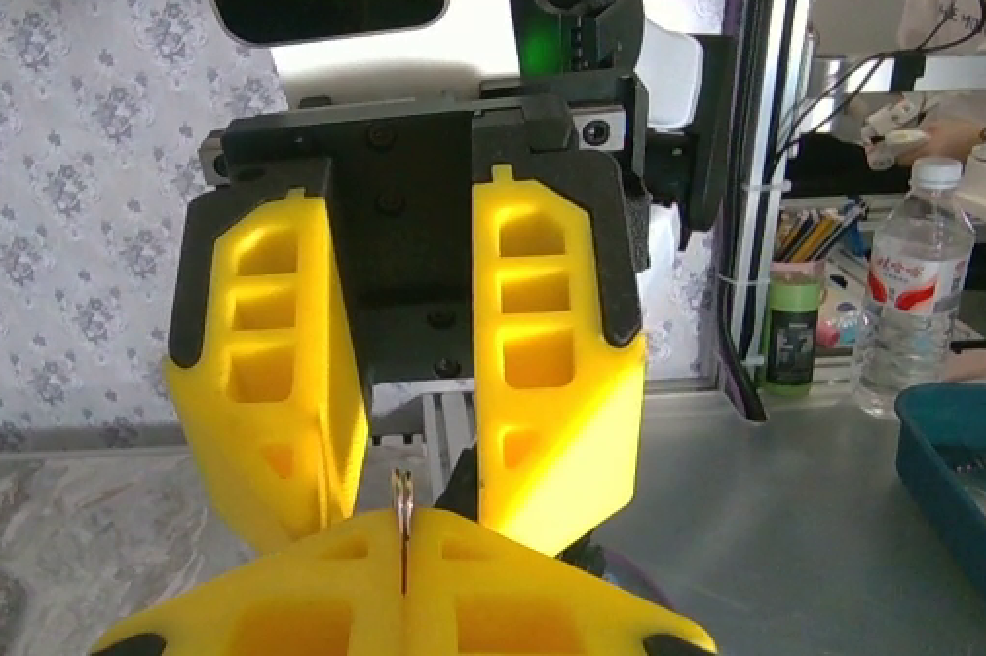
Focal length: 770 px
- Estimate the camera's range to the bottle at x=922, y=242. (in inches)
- 23.9 inches
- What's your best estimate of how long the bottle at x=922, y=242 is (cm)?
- 22.8 centimeters
